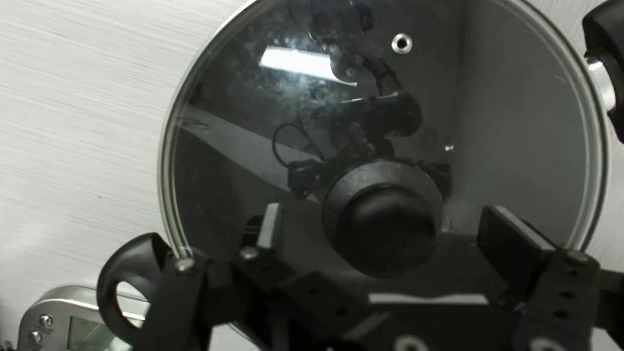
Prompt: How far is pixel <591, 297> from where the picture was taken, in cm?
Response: 9.1 centimeters

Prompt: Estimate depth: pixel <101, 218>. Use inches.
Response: 13.3 inches

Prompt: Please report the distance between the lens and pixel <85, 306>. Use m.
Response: 0.348 meters

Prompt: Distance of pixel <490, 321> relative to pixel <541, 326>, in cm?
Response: 1.3 centimeters

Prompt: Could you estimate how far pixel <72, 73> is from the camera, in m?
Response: 0.298 meters

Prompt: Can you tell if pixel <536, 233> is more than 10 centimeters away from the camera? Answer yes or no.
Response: yes

